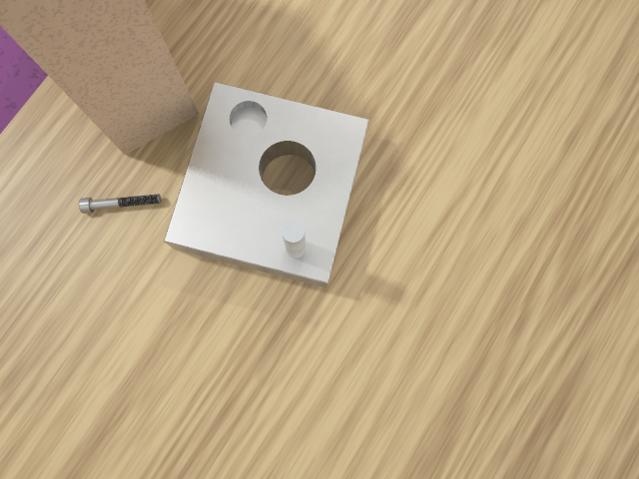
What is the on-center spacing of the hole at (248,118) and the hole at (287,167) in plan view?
1.2 inches
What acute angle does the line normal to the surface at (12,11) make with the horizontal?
0 deg
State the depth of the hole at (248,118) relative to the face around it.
0.3 inches
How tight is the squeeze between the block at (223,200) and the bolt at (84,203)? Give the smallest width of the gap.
0.5 inches
